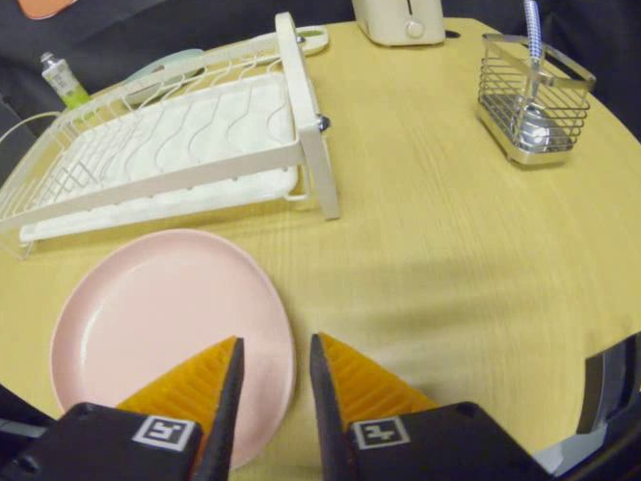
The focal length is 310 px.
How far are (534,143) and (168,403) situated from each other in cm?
31.0

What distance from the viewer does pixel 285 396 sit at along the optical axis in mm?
146

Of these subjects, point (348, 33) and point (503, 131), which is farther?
point (348, 33)

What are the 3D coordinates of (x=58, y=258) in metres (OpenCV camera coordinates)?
(-0.290, 0.031, 0.255)

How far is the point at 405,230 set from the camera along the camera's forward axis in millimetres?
216

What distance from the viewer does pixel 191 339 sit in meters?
0.184

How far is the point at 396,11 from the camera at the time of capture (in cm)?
31.5

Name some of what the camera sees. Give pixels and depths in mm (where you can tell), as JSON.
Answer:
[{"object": "cream toaster", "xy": [396, 4], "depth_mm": 303}, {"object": "pink plate", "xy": [172, 335], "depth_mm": 187}, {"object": "small tube", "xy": [66, 80], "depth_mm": 382}, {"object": "wooden table", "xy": [446, 251], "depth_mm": 201}, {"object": "white dish rack", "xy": [176, 145], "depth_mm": 305}, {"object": "wire basket", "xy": [530, 104]}]

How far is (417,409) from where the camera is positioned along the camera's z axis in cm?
8.6

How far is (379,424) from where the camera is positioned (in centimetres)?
7.1

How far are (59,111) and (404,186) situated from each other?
1.094 metres

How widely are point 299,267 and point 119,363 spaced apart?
6.31 inches

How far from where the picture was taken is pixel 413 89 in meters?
0.322

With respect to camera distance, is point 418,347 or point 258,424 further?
point 418,347

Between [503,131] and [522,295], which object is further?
[503,131]

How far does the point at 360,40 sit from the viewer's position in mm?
438

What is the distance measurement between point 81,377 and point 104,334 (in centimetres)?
5.1

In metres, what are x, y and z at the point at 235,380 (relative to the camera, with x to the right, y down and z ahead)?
(-0.031, 0.063, 0.106)
